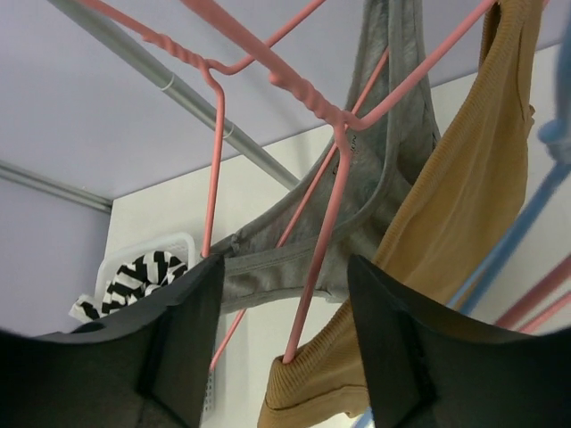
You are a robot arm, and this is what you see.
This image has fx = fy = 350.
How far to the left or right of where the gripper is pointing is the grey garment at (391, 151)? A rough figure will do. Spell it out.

right: nine centimetres

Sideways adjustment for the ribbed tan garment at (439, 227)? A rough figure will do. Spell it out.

right: nine centimetres

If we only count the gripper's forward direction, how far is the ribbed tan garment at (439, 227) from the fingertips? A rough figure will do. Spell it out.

four centimetres

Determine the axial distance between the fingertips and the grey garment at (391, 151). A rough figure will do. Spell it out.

fifteen centimetres

